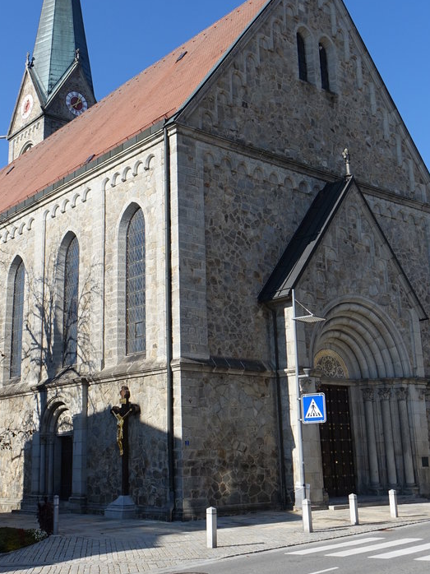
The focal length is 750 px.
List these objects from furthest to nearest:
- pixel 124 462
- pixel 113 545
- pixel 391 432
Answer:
pixel 391 432, pixel 124 462, pixel 113 545

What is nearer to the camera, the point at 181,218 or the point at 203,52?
the point at 181,218

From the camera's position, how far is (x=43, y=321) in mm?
27130

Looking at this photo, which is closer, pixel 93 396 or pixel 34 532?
pixel 34 532

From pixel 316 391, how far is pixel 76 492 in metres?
8.06

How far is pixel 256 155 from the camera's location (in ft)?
79.5

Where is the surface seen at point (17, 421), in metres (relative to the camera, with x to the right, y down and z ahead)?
(-7.25, 4.93, 27.50)

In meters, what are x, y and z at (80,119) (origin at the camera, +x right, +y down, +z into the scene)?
(-6.67, -8.34, 36.99)

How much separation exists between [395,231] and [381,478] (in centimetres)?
947

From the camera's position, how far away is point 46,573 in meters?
12.8

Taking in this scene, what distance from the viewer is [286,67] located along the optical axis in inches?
1041

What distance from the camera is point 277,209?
971 inches

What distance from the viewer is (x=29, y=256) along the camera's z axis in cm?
2892

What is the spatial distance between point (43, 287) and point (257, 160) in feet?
30.4

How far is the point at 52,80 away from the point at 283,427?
33.1 m

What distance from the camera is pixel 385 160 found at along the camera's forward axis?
29932 mm

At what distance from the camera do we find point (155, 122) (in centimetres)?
2271

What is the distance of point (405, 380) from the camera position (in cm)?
2602

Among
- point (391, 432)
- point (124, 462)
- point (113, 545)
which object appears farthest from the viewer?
point (391, 432)

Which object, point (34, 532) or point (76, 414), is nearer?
point (34, 532)

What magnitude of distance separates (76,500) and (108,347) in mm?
4765

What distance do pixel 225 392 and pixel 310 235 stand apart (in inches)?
243

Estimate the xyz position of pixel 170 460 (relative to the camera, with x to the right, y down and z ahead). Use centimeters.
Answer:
(-118, 457, 2001)
